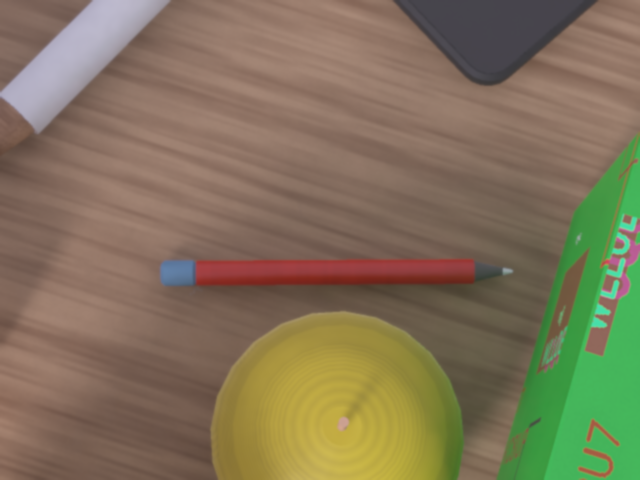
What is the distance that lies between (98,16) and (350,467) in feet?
0.55

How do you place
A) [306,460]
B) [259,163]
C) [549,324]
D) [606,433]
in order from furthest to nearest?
[259,163], [549,324], [306,460], [606,433]

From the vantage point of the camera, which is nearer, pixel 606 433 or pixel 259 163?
pixel 606 433

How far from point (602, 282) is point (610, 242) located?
0.036 ft

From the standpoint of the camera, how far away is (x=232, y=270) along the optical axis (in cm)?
46.4

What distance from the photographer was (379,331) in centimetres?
41.7

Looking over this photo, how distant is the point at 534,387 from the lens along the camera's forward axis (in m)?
0.44

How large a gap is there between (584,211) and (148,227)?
0.13 m

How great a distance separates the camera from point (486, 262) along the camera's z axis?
0.47 metres

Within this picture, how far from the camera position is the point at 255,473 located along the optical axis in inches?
15.87

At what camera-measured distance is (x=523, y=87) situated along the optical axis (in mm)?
488

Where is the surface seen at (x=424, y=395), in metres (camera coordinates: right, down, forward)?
(0.028, 0.041, 0.408)

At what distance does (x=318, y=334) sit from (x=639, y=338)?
3.43 inches

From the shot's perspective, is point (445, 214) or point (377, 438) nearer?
point (377, 438)

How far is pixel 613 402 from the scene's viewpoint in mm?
372

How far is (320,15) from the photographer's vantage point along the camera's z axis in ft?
1.61

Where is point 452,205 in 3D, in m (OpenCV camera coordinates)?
(0.041, -0.011, 0.479)
